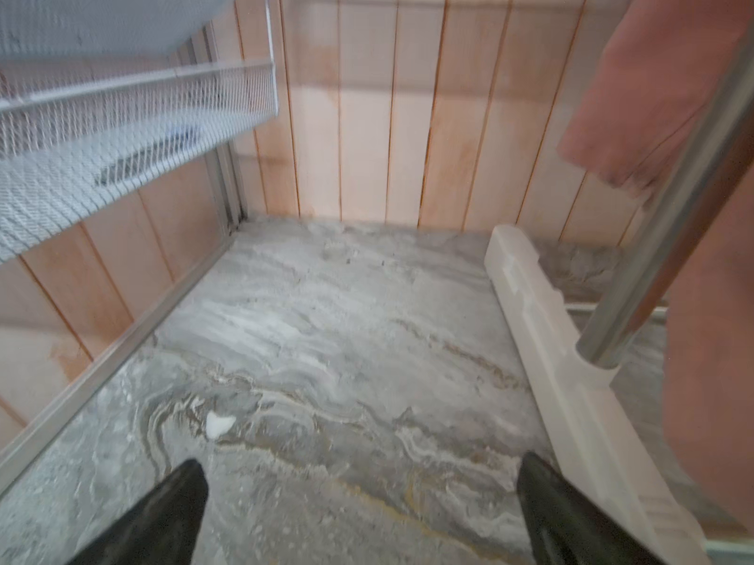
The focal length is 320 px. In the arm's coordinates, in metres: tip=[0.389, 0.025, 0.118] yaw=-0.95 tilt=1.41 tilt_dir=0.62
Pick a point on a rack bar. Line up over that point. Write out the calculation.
Rack bar: pixel (739, 127)
Going straight down, the gripper lands: below the image
Error right in the image: about 0.131 m
Error up in the image: about 0.072 m
Image right, in the arm's axes = (cos(yaw), sin(yaw)) = (cos(-0.95), sin(-0.95)) = (0.582, -0.813)
Image up, in the arm's axes = (-sin(yaw), cos(yaw)) = (0.813, 0.582)
Move = error right * image right + error up * image up = 0.131 * (0.582, -0.813) + 0.072 * (0.813, 0.582) = (0.135, -0.065) m
New position = tip + move = (0.389, 0.025) + (0.135, -0.065) = (0.524, -0.040) m
Distance to move = sqrt(0.135^2 + (-0.065)^2) = 0.150 m
Lined up already (within 0.02 m)? 0.150 >= 0.02, so no
